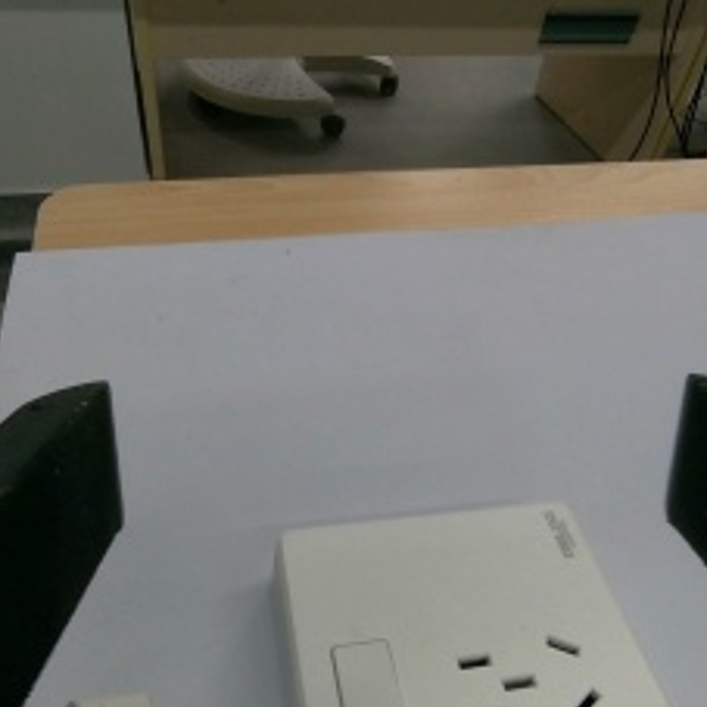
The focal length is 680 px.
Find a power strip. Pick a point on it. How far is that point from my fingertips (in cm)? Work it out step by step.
Where the fingertips would meet: at (385, 412), depth ≈ 11.2 cm
Power strip: at (462, 646), depth ≈ 16.4 cm
Ahead = object depth - fingertip depth = 16.4 - 11.2 = 5.2 cm
Right of the fingertips ≈ 2.4 cm
Down from the fingertips ≈ 6.0 cm
Distance = sqrt(ahead^2 + right^2 + down^2) = sqrt(5.2^2 + 2.4^2 + 6.0^2) = 8.3 cm
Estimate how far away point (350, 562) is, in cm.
17.9
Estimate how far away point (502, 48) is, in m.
1.372
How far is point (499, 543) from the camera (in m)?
0.185
